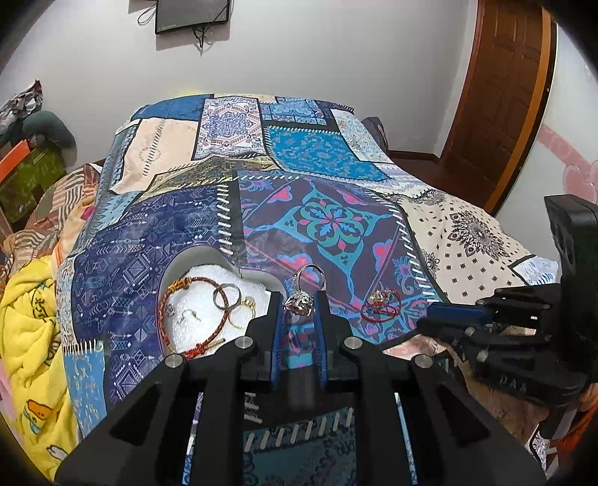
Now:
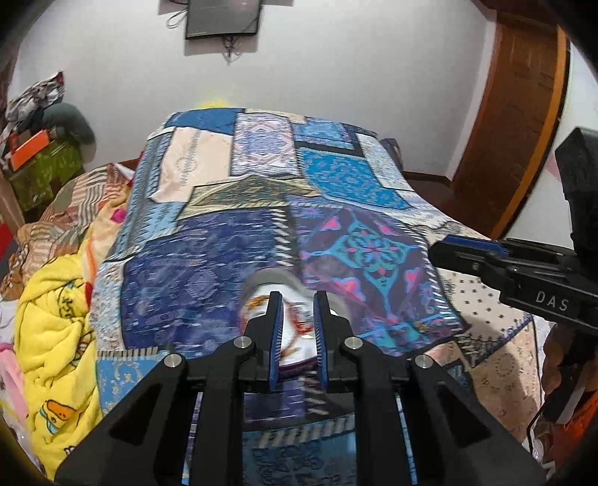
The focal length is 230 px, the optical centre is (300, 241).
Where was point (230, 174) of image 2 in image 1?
[192, 159]
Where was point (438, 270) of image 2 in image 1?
[417, 243]
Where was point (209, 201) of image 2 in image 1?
[164, 186]
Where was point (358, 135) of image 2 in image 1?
[332, 111]
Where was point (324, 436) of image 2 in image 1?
[259, 448]
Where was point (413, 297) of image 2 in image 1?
[385, 275]
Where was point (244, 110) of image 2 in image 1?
[212, 96]
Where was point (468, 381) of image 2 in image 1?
[458, 378]
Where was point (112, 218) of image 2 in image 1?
[82, 216]
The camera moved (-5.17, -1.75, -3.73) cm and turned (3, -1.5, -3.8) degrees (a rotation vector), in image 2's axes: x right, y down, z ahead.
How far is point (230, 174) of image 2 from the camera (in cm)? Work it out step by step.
In image 1: (192, 159)
Lens distortion: too large to triangulate
Depth ≈ 48.5 cm
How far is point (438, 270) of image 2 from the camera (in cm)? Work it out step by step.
In image 1: (417, 243)
Lens distortion: too large to triangulate
Depth ≈ 29.2 cm
